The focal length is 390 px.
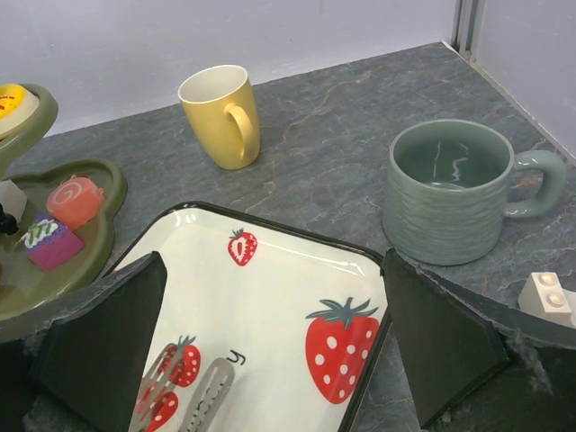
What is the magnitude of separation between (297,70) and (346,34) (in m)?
0.09

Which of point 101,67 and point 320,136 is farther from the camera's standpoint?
point 101,67

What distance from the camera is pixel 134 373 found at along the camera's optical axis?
11.7cm

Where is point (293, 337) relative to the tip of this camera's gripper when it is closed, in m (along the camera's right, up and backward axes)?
(0.010, -0.080, -0.162)

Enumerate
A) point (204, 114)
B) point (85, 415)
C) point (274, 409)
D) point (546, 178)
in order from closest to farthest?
1. point (85, 415)
2. point (274, 409)
3. point (546, 178)
4. point (204, 114)

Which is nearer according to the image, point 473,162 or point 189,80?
point 473,162

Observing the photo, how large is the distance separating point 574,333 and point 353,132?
1.401 ft

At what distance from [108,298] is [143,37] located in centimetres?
58.2

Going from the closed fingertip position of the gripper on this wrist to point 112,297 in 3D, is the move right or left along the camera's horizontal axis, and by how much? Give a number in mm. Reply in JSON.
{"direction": "left", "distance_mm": 40}

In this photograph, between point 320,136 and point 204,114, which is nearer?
point 204,114

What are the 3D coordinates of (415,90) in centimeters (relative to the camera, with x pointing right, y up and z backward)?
(16.9, 16.7, -52.3)

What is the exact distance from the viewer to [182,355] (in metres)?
0.32

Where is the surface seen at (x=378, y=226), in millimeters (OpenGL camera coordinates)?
(87, -10, -376)

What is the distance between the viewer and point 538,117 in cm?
50.3

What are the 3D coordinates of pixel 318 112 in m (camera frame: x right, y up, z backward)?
(0.041, 0.141, -0.530)

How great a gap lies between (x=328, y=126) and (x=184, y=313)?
0.967 feet

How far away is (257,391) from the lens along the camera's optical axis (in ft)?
0.94

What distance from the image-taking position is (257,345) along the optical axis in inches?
12.27

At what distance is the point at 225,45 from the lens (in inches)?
23.48

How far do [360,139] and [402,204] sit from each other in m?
0.18

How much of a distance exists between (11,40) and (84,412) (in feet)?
2.18

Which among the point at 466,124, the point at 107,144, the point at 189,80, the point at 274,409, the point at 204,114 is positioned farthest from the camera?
the point at 107,144

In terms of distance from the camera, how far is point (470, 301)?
0.314ft

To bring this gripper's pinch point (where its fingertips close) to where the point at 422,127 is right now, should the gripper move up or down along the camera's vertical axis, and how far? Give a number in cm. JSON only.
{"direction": "up", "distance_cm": 9.3}

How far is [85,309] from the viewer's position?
0.291 feet

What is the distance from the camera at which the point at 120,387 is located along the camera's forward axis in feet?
0.35

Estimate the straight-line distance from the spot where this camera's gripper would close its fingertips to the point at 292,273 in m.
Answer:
0.21
